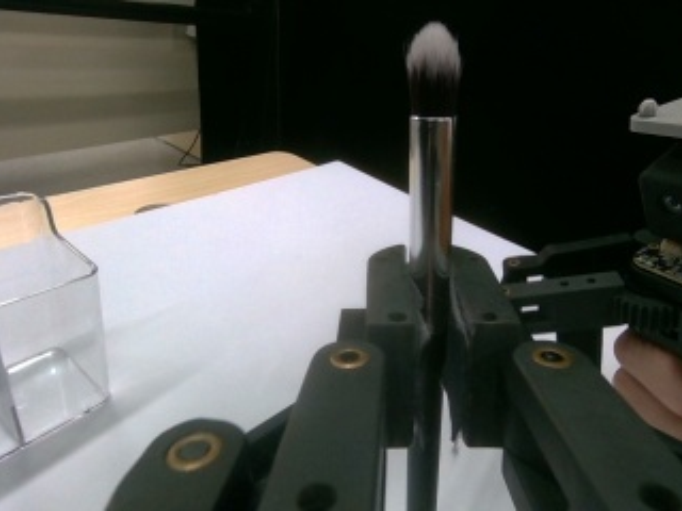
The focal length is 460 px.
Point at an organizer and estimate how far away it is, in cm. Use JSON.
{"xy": [15, 352], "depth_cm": 19.3}
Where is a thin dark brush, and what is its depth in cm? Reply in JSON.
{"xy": [433, 58], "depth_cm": 7.9}
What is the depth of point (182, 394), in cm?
26.3
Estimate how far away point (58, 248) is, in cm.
22.3
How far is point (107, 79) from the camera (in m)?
1.418
